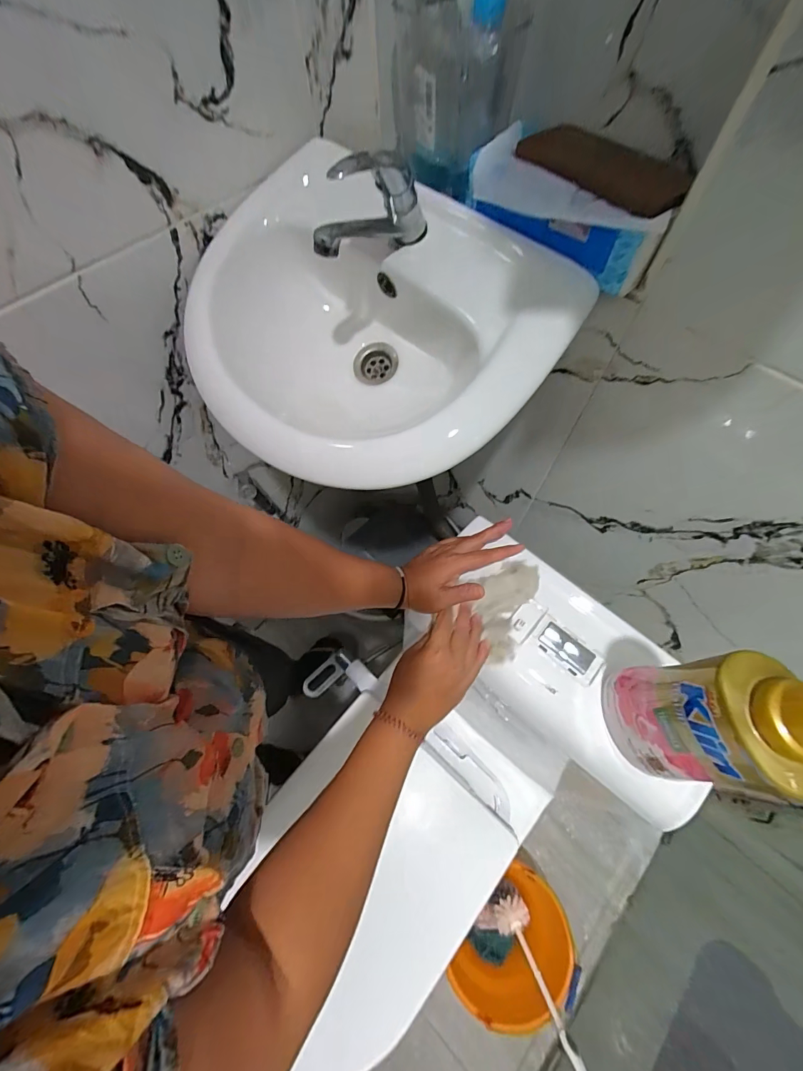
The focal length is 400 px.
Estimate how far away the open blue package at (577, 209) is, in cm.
37.6
